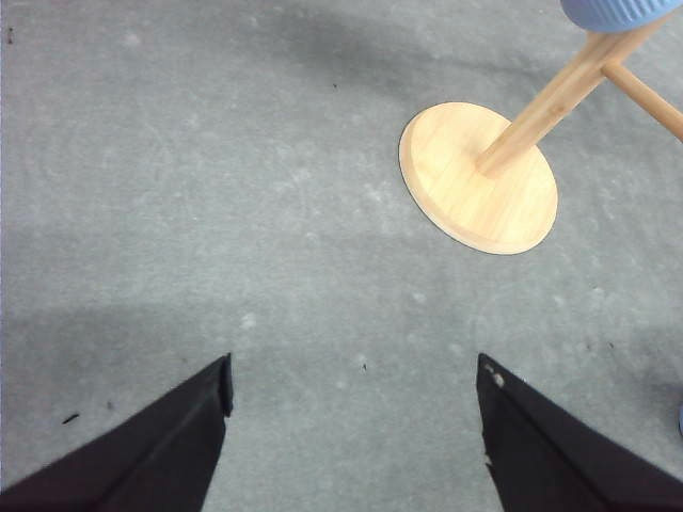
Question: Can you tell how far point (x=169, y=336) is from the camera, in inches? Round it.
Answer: Maybe 11 inches.

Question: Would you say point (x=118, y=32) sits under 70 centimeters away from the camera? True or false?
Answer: True.

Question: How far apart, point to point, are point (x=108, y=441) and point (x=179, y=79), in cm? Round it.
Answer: The distance is about 34 centimeters.

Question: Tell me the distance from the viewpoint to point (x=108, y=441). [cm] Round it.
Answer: Maybe 9 centimeters.

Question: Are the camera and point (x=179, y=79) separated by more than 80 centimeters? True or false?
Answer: False.

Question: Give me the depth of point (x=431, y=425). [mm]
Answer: I'd say 314 millimeters.

